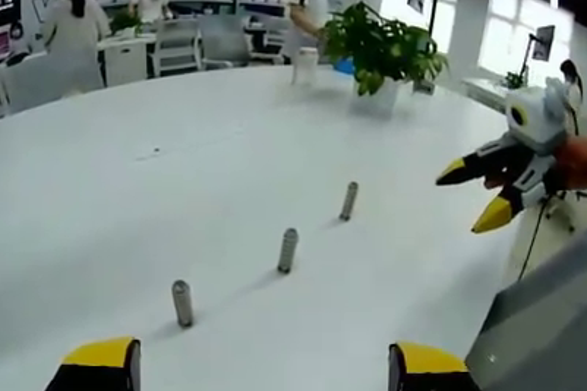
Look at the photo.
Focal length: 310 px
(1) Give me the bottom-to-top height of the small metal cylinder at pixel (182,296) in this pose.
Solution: approx. 5.7 centimetres
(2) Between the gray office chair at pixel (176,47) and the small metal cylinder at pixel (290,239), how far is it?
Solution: approx. 304.5 centimetres
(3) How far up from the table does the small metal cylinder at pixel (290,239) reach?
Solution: approx. 5.4 centimetres
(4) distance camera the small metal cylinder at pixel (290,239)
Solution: approx. 31.4 centimetres
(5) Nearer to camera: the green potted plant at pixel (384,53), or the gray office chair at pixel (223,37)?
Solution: the green potted plant
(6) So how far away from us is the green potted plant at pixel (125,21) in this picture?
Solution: approx. 282.2 centimetres
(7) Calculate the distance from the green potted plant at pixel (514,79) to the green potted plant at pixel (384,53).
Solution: approx. 370.3 centimetres
